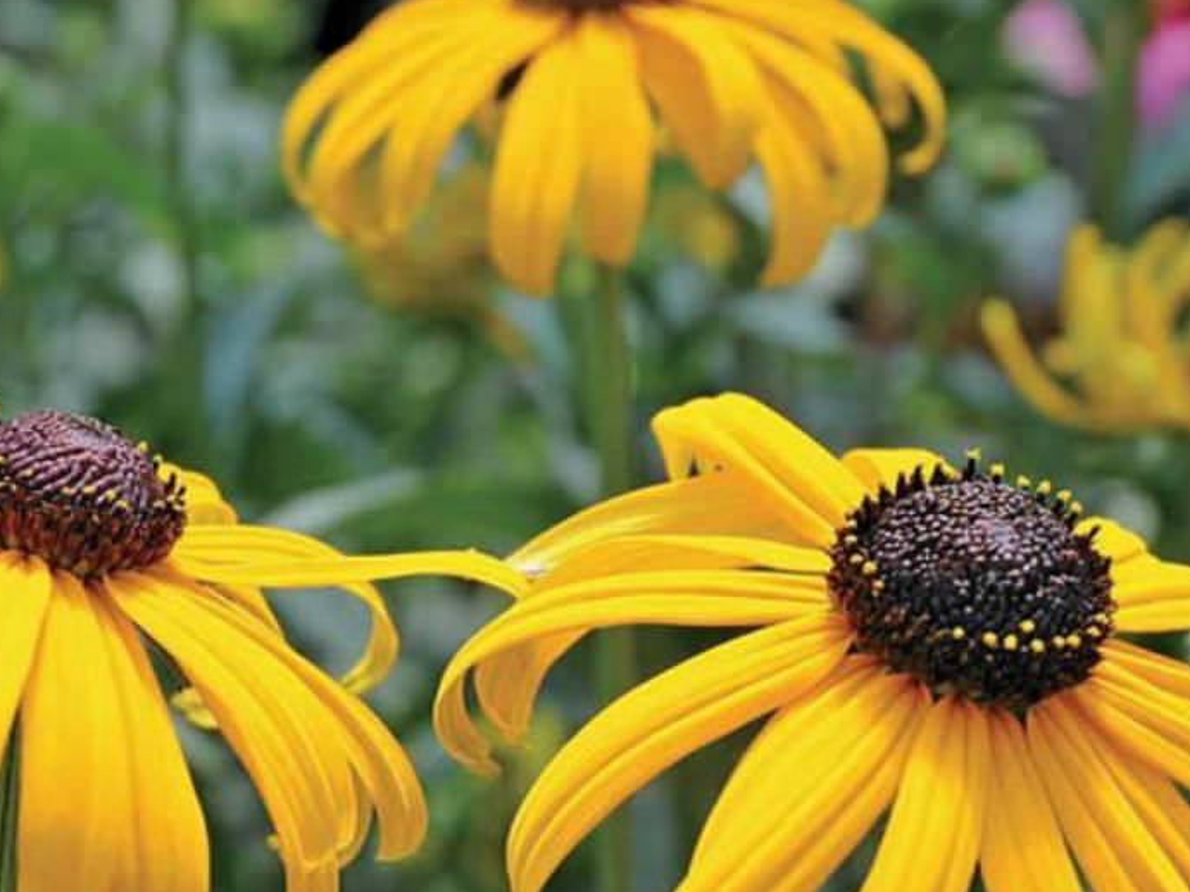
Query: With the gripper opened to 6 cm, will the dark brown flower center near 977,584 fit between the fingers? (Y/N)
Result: Y
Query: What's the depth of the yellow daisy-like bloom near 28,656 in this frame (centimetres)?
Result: Approximately 31.8 cm
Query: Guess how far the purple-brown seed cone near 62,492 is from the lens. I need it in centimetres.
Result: Approximately 33.3 cm
